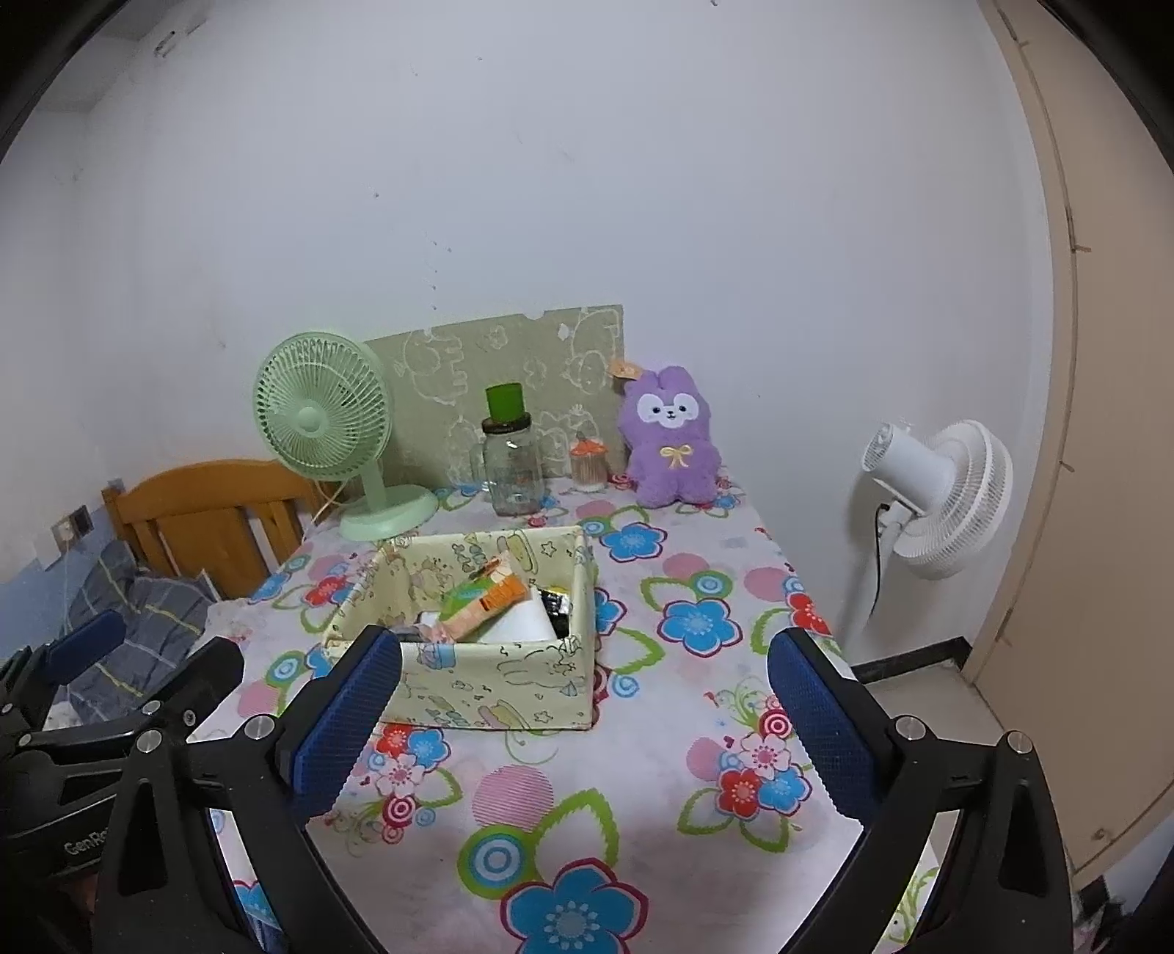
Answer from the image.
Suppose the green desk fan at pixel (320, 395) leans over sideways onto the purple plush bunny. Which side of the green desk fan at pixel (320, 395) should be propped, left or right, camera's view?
right
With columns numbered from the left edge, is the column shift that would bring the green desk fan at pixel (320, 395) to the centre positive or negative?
positive
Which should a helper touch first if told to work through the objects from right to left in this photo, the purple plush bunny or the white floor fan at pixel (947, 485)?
the white floor fan
